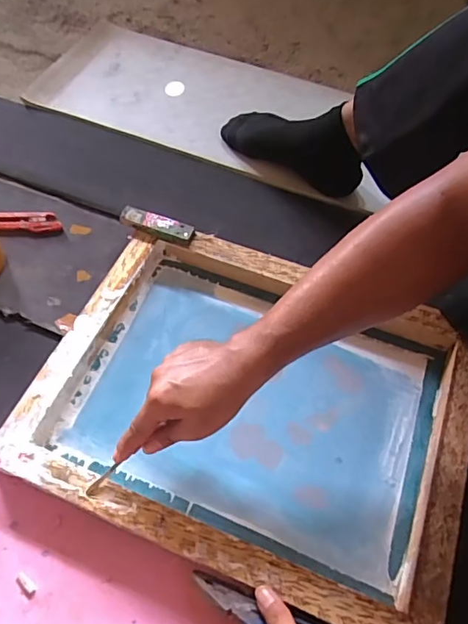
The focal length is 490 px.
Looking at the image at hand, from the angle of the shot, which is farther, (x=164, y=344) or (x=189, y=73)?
(x=189, y=73)

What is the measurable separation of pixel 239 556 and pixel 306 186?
531 mm

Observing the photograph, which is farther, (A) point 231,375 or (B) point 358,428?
(B) point 358,428

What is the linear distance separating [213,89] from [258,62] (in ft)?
0.43

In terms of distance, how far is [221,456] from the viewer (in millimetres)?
556

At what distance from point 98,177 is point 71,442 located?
0.43 meters

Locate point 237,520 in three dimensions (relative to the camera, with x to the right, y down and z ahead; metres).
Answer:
(0.004, 0.219, 0.520)

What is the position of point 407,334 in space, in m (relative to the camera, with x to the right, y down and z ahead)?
(0.218, 0.028, 0.619)

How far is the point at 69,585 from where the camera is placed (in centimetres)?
48.9

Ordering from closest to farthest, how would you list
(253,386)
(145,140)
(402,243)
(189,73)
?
(402,243) → (253,386) → (145,140) → (189,73)

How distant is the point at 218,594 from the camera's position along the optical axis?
45.9 centimetres

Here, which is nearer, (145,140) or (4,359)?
(4,359)

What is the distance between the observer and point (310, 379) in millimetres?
605

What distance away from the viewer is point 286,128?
0.73 meters

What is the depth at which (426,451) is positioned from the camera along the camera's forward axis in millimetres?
561

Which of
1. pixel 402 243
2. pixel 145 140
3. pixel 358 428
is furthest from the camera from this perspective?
pixel 145 140

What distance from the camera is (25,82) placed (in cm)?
89.7

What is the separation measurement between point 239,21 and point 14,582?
39.83 inches

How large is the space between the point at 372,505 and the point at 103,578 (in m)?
0.29

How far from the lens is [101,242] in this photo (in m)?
0.70

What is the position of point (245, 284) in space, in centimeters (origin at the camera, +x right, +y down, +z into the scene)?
(1.6, -3.8, 65.8)

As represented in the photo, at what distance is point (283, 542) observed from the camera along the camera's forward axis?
511mm

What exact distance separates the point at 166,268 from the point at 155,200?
15.3cm
